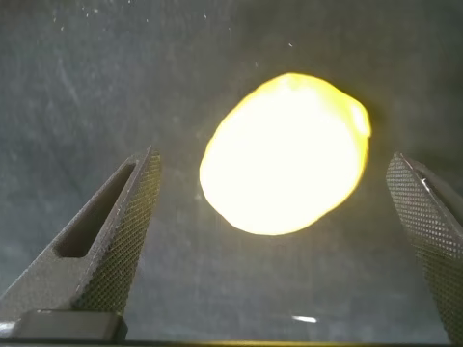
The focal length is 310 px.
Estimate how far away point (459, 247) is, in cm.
8.3
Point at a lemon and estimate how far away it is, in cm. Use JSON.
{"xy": [284, 153], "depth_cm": 12.7}
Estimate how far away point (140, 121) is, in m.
0.18
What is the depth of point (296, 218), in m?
0.14
